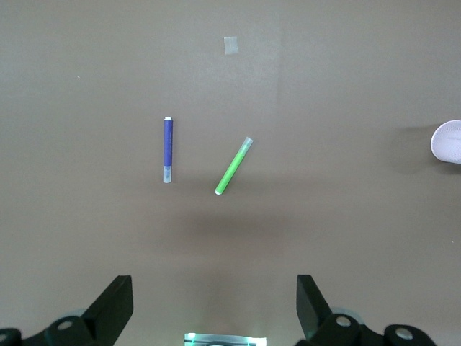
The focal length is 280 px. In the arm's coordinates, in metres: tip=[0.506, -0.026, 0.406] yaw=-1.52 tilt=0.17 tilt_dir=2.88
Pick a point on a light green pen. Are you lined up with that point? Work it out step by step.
Light green pen: at (234, 166)
Where the gripper would land: (237, 157)
Error right in the picture ≈ -0.007 m
Error up in the picture ≈ -0.017 m
Picture right, in the arm's axes = (cos(yaw), sin(yaw)) = (cos(-1.52), sin(-1.52)) = (0.051, -0.999)
Picture up, in the arm's axes = (-sin(yaw), cos(yaw)) = (0.999, 0.051)
Move = error right × picture right + error up × picture up = -0.007 × (0.051, -0.999) + (-0.017) × (0.999, 0.051) = (-0.017, 0.006) m
New position = tip + move = (0.506, -0.026) + (-0.017, 0.006) = (0.489, -0.020) m
Length of the move = √((-0.017)² + 0.006²) = 0.018 m
Lined up (within 0.02 m)? 0.018 < 0.02, so yes
